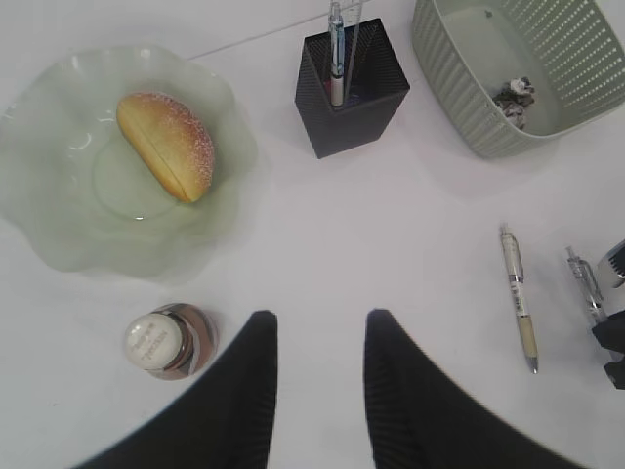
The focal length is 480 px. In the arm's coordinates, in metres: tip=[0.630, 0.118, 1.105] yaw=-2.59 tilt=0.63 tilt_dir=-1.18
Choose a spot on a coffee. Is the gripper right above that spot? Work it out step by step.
Coffee: pixel (157, 340)
Spot straight below the gripper: (273, 341)
Offset right in the image ≈ -0.073 m
Offset up in the image ≈ 0.000 m
Image right, in the arm's axes = (cos(yaw), sin(yaw)) = (cos(-2.59), sin(-2.59)) = (-0.852, -0.524)
Image up, in the arm's axes = (-sin(yaw), cos(yaw)) = (0.524, -0.852)
Move = offset right · image right + offset up · image up = -0.073 · (-0.852, -0.524) + 0.000 · (0.524, -0.852) = (0.062, 0.038) m
Goal = tip + move = (0.630, 0.118) + (0.062, 0.038) = (0.692, 0.156) m
Distance to move = √(0.062² + 0.038²) = 0.073 m
Lined up (within 0.02 m)? 0.073 ≥ 0.02, so no
